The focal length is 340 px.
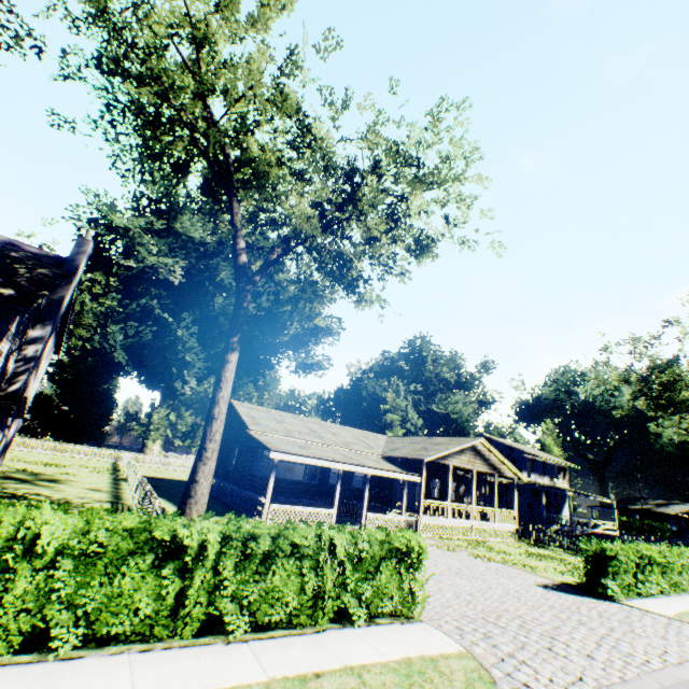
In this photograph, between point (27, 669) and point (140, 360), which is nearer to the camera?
point (27, 669)

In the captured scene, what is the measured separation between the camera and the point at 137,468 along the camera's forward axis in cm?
2066

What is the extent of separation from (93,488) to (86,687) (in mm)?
18911

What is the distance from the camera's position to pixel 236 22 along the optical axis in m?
10.4

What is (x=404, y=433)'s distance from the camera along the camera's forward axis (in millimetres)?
56938

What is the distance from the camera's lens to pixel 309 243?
38.0ft

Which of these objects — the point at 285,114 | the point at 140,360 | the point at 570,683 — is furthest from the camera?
the point at 140,360

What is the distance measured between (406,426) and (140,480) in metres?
44.6

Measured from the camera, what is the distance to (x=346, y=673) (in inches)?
213

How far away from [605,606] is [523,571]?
4086 millimetres

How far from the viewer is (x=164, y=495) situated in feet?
67.7

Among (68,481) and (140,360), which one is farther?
(140,360)

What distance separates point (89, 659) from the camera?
188 inches

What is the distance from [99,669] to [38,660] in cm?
81

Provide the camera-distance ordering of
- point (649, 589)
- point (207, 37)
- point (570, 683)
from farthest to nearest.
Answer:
point (649, 589)
point (207, 37)
point (570, 683)

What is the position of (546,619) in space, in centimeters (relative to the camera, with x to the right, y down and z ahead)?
(564, 768, 962)

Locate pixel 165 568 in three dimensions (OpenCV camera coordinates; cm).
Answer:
(-300, 375, 576)

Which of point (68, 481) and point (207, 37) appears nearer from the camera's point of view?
point (207, 37)

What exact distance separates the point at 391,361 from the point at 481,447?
4145 cm

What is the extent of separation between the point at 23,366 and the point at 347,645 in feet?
58.3

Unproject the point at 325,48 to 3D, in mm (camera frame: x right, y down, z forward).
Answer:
(-702, -11011, 12836)

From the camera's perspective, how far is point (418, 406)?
60.3m

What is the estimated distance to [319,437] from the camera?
24016 mm
